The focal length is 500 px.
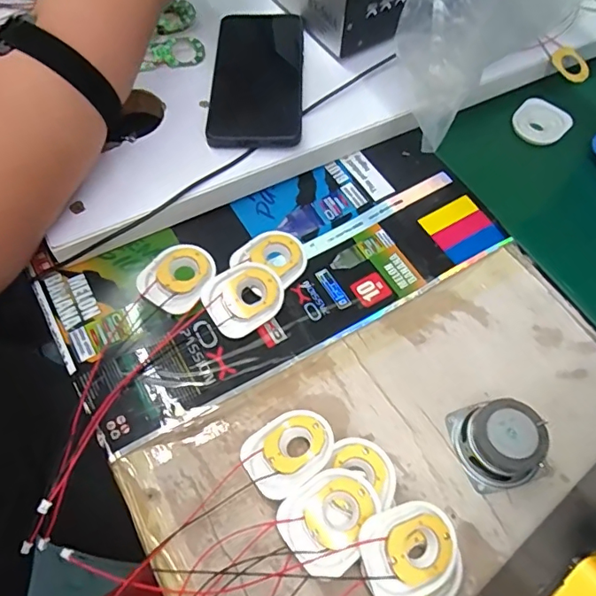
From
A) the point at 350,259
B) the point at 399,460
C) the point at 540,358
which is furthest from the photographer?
the point at 350,259

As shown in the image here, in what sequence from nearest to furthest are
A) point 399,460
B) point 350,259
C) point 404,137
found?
point 399,460, point 350,259, point 404,137

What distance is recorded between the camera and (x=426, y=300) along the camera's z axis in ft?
1.271

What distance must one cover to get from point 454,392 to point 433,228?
13.9 cm

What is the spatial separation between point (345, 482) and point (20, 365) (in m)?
0.312

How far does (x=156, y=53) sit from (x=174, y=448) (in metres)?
0.354

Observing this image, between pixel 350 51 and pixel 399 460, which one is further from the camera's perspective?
pixel 350 51

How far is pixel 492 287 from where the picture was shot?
0.391 m

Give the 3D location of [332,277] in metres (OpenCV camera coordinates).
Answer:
(0.027, -0.016, 0.398)

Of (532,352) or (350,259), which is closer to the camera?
(532,352)

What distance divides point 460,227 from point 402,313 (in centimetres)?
9.4

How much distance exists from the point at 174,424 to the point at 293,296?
0.424 feet

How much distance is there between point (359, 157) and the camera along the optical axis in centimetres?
44.9

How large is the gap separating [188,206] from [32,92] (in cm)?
12.9

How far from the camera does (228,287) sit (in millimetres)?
372

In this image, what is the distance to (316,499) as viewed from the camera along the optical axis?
0.293m

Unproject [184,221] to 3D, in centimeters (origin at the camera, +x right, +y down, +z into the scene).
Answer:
(-9.3, -6.3, 41.1)

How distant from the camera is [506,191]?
1.825ft

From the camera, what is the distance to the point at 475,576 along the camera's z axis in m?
0.296

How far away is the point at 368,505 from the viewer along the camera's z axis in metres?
0.290

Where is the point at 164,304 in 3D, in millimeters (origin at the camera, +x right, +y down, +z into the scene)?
(-99, 5, 367)

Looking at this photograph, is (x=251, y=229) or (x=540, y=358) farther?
(x=251, y=229)

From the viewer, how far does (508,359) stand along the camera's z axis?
0.366 metres
